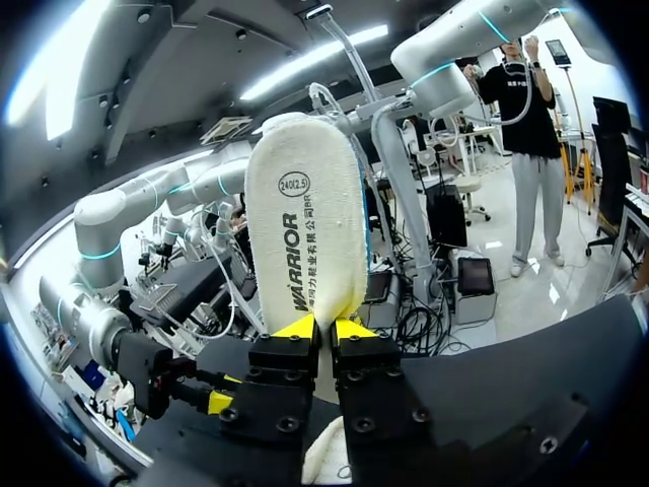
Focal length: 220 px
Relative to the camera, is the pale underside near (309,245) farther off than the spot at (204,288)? no
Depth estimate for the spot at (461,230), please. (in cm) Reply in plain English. The spot at (461,230) appears at a camera distance of 123.8 cm.
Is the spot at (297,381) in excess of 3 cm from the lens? yes
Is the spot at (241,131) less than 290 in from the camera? yes
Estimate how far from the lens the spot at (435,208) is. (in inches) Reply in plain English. The z-distance from the camera to the spot at (435,208) is 49.1 in.
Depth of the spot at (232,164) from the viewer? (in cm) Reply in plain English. In camera coordinates, the spot at (232,164) has a depth of 51.7 cm.
